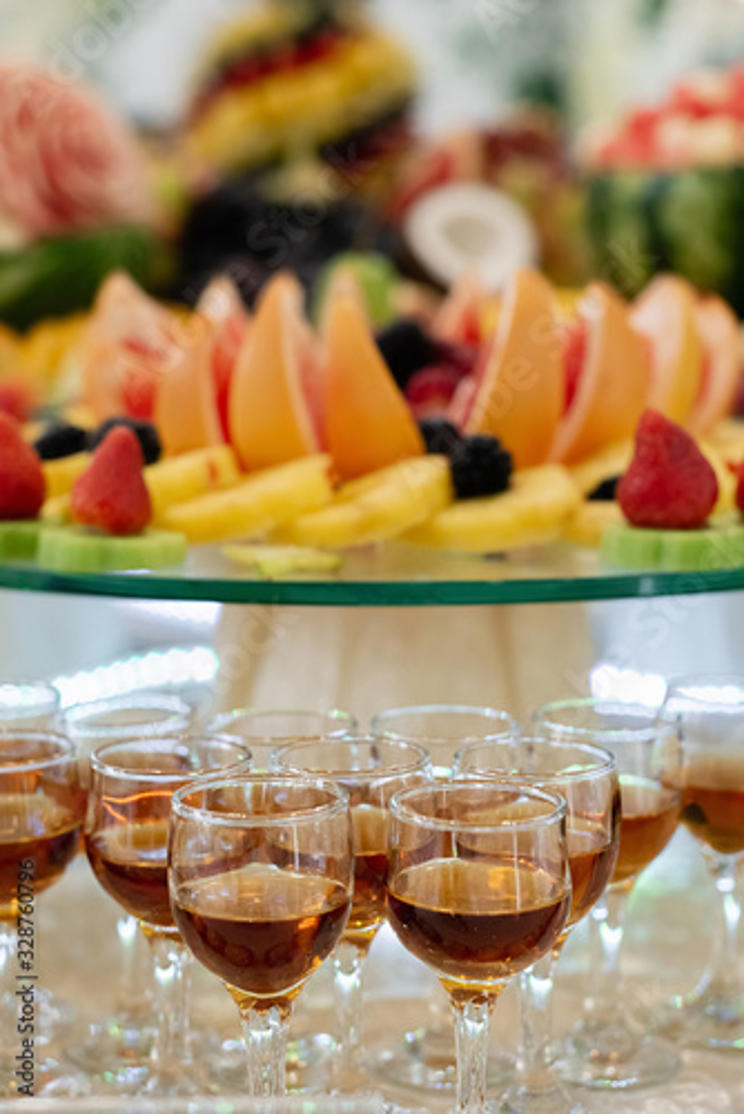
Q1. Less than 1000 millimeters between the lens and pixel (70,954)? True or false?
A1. true

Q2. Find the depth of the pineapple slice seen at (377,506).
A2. approximately 845 millimeters

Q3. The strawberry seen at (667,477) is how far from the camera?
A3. approximately 829 millimeters

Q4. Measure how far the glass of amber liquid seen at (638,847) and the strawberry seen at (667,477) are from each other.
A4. approximately 135 millimeters

